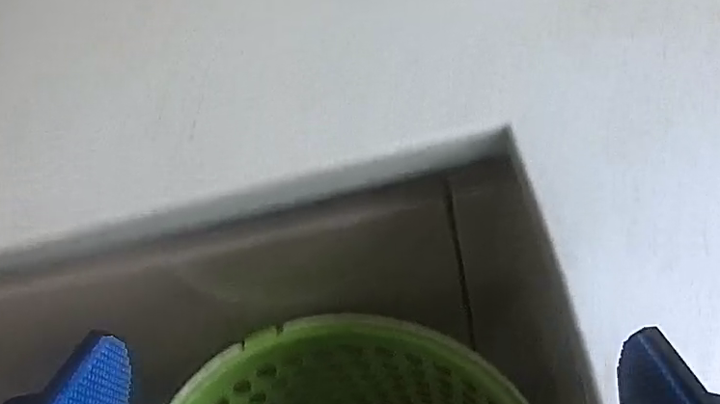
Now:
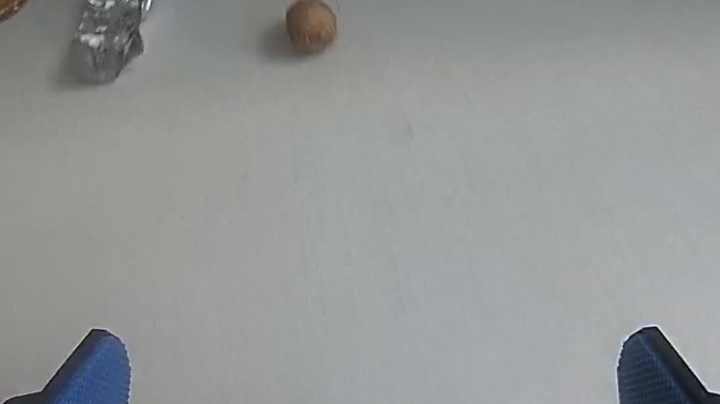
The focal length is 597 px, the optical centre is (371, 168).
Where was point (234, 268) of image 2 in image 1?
out of view
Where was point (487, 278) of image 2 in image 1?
out of view
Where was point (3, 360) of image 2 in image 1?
[108, 14]
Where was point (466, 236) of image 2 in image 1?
out of view
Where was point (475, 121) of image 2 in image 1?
out of view
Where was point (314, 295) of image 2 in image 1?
out of view
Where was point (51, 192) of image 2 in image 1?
out of view
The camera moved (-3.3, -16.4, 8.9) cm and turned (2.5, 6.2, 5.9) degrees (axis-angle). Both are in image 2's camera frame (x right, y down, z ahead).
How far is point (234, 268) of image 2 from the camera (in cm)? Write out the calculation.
Match in image 1: out of view, so can't triangulate
Depth ≈ 26.2 cm
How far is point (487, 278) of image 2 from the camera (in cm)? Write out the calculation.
Match in image 1: out of view, so can't triangulate
Depth ≈ 23.8 cm
